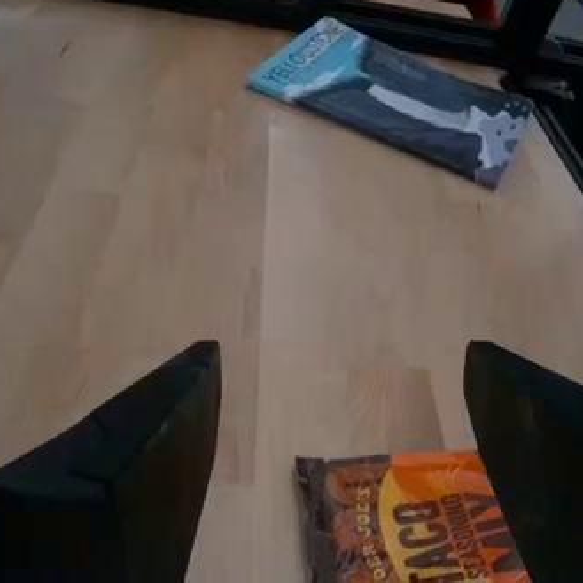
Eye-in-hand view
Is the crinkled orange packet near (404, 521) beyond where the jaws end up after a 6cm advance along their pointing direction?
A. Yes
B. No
A
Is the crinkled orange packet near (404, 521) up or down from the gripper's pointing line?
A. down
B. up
A
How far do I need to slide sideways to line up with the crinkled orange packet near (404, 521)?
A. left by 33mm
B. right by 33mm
B
